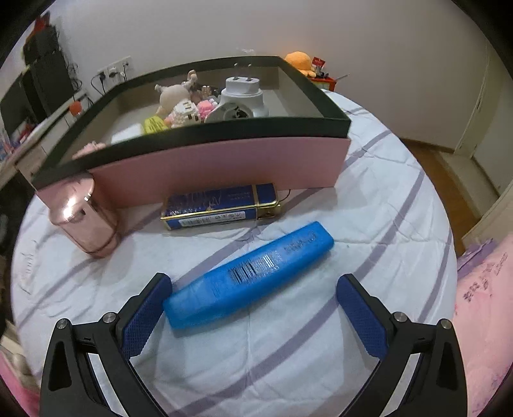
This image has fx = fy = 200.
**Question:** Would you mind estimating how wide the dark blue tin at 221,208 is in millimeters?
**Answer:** 23 millimetres

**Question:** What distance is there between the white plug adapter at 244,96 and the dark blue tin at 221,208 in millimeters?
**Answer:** 99 millimetres

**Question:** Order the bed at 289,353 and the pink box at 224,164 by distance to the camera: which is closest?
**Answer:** the bed

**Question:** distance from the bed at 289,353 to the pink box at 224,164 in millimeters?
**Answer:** 116 millimetres

